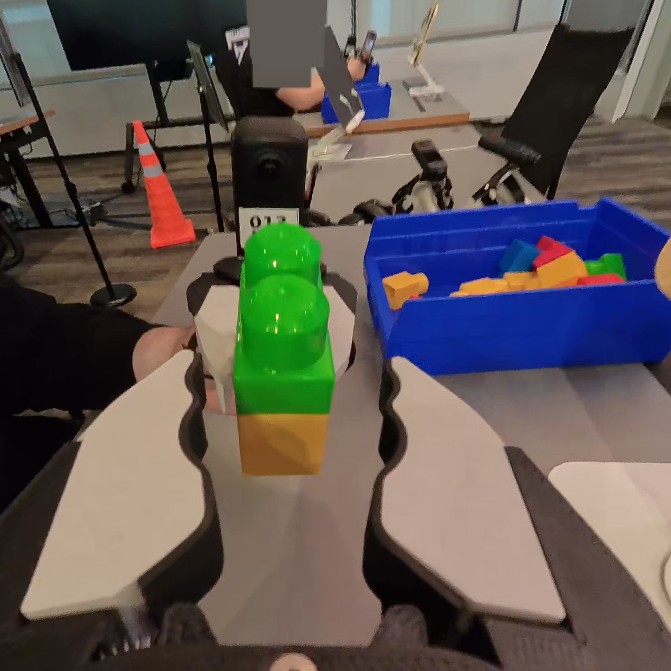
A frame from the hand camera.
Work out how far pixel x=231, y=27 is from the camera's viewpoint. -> 341.8 cm
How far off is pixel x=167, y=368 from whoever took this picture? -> 11.3 cm
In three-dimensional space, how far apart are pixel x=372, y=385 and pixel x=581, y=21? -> 179.6 cm
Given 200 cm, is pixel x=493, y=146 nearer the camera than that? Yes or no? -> yes
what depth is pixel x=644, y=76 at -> 461.5 cm
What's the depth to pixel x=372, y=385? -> 45.4 cm
